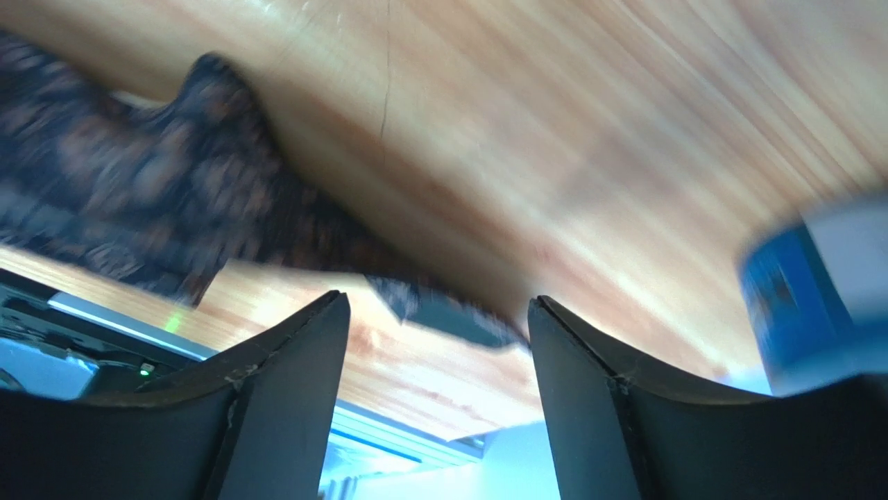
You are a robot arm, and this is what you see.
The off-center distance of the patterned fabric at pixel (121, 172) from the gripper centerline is 11 centimeters left.
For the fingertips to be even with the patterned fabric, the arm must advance 3 centimeters.
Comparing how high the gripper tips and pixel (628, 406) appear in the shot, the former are higher.
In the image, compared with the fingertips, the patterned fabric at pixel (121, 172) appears higher.
